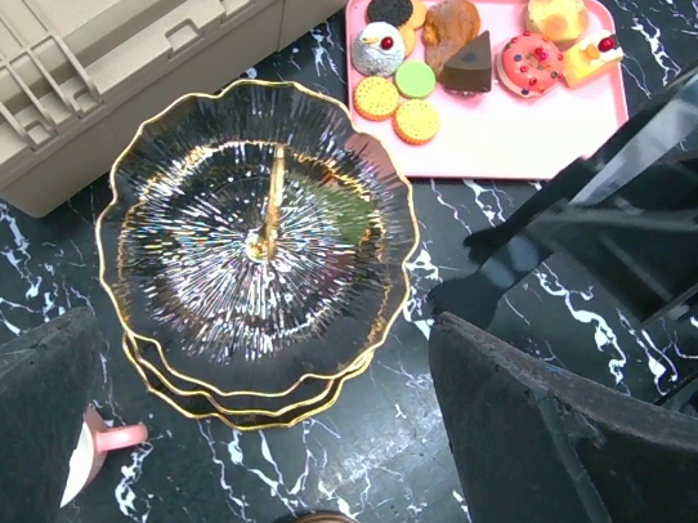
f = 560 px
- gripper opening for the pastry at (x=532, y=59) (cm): 6.9
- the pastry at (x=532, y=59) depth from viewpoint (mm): 591
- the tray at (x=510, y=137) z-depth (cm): 59.6
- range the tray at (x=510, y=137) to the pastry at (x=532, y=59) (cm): 8.5
